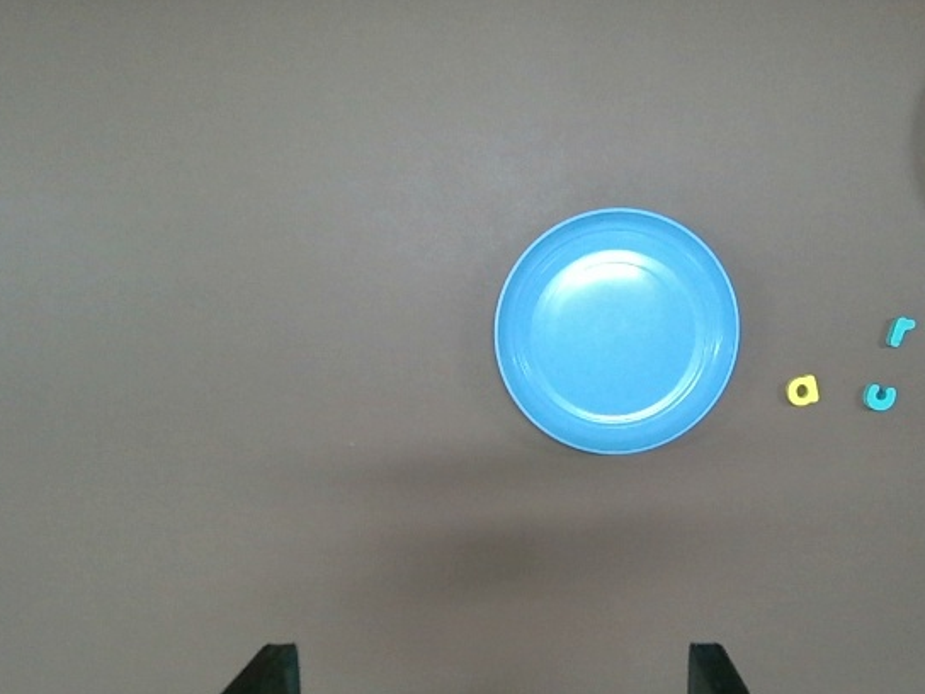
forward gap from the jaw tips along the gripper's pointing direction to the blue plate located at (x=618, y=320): 39.2 cm.
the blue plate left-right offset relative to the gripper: 7.6 cm to the right.
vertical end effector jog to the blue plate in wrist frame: 10.1 cm up.
